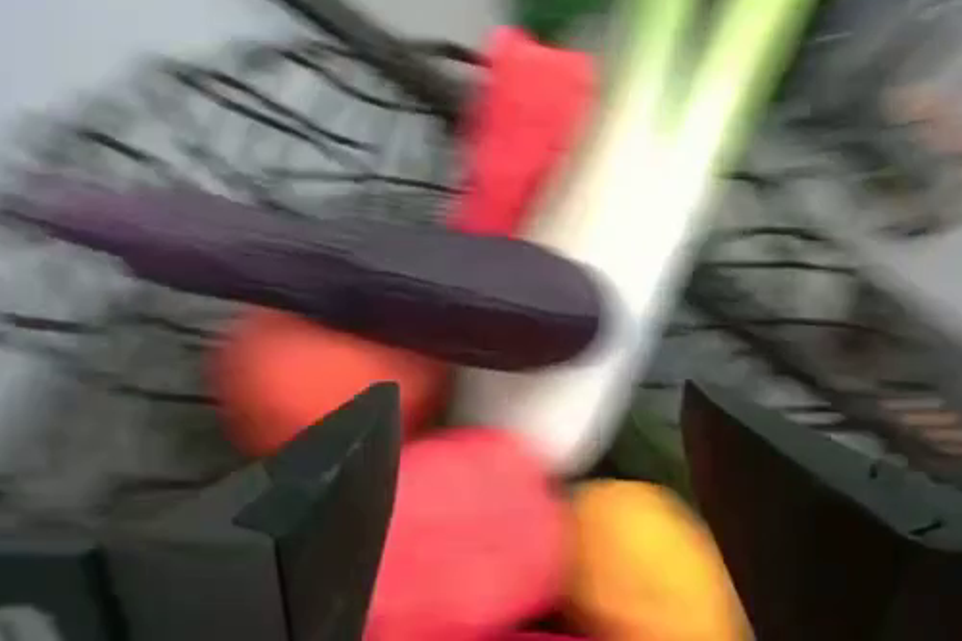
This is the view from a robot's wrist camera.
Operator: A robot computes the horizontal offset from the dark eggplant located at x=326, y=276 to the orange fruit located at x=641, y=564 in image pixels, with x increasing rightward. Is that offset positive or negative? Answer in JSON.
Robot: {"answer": "positive"}
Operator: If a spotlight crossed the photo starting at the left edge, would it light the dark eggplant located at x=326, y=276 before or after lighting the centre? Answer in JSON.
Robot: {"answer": "before"}
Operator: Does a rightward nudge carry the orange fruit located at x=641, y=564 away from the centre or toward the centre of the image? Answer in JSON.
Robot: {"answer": "away from the centre"}
